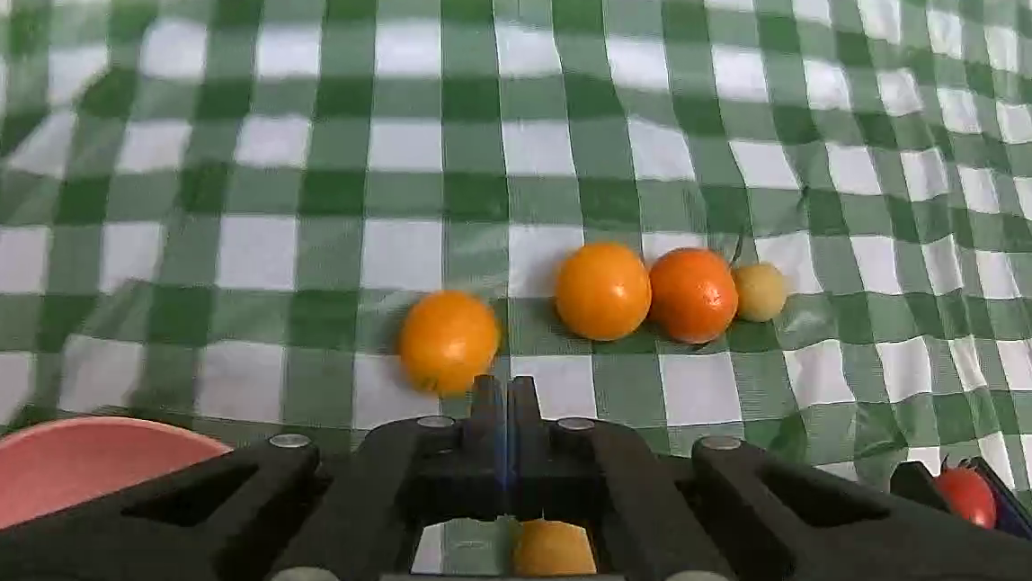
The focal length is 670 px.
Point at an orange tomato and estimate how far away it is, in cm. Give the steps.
Location: (450, 332)
Endpoints: (434, 393), (462, 293)
Size in the image = sqrt((462 - 434)^2 + (393 - 293)^2) = 104 px
Physical size ≈ 3.8 cm
Distance = focal length * physical size / size in the image = 670 * 3.8 / 104 = 24.5 cm
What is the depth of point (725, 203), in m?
0.306
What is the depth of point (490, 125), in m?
0.311
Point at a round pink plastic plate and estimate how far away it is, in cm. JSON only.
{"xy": [40, 469], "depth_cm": 18.1}
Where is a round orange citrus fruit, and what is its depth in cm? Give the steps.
Location: (600, 295)
Endpoints: (603, 242), (603, 340)
Size in the image = 340 - 242 = 98 px
Physical size ≈ 3.8 cm
Distance = focal length * physical size / size in the image = 670 * 3.8 / 98 = 26.0 cm
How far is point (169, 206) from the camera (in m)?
0.263
